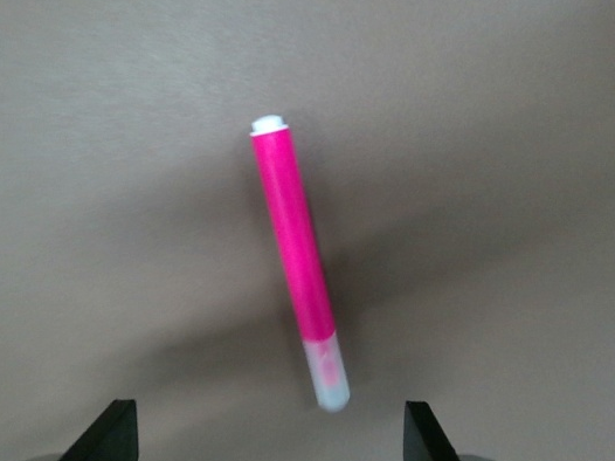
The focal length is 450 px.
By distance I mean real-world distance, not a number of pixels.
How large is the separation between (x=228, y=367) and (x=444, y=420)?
108mm

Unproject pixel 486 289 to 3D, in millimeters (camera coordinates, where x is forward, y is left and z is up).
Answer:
(209, -83, -27)

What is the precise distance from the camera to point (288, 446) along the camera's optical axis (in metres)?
0.209

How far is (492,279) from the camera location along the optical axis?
0.208 metres

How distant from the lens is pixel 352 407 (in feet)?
0.689

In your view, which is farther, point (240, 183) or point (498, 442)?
point (498, 442)

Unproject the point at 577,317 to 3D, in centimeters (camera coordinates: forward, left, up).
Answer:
(21.8, -13.0, -4.2)

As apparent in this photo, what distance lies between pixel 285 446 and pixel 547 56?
0.204 meters

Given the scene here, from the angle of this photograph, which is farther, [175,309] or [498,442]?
[498,442]

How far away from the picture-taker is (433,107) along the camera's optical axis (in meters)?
0.185

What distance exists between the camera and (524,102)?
190 mm

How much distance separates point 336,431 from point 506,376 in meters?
0.088

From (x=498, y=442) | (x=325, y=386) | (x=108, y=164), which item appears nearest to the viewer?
(x=108, y=164)

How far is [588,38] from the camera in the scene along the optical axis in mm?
186

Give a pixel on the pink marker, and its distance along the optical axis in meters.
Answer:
(298,259), 0.177 meters

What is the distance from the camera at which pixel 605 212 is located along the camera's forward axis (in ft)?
0.678

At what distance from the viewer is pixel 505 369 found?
220 mm

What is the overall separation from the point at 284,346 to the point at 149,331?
5.9cm
